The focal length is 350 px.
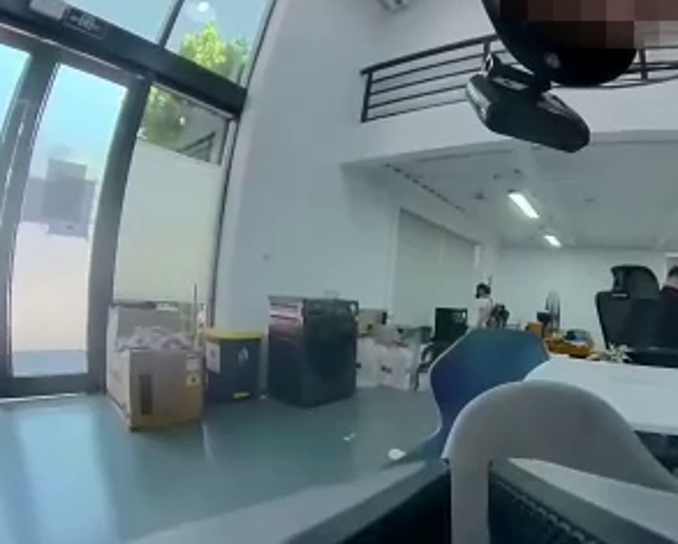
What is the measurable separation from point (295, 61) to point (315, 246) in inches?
73.30

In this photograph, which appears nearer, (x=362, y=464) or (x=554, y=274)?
(x=362, y=464)

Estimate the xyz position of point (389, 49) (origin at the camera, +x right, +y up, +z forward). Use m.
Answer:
(0.459, 2.675, 3.851)

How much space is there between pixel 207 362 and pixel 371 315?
2.034 meters

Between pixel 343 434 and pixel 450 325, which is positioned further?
pixel 450 325

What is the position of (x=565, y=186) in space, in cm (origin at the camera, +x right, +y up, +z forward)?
(269.8, 112.3, 359.7)

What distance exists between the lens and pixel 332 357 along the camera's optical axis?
2800 mm

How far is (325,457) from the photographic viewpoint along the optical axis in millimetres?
1873

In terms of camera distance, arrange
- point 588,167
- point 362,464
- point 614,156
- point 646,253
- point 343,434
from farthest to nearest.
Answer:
point 646,253 > point 588,167 > point 614,156 > point 343,434 > point 362,464

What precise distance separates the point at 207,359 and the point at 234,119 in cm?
211.5

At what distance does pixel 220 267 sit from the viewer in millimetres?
3180

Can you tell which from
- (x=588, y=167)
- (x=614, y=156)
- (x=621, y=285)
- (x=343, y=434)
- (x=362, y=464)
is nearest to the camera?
(x=621, y=285)

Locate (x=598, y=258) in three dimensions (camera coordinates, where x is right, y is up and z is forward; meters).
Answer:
(4.593, 0.319, 5.100)

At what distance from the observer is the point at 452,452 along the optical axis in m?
0.359

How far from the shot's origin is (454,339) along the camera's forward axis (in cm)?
496.3

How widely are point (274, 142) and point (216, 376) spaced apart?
2065 millimetres

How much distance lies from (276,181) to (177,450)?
2.348 m

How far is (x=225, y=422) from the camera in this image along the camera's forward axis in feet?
7.422

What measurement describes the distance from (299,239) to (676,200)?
4544 mm

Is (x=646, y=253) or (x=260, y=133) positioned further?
(x=646, y=253)

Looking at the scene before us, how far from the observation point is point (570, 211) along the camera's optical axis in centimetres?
430.7

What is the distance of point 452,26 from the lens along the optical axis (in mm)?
3276

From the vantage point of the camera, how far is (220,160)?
10.676ft
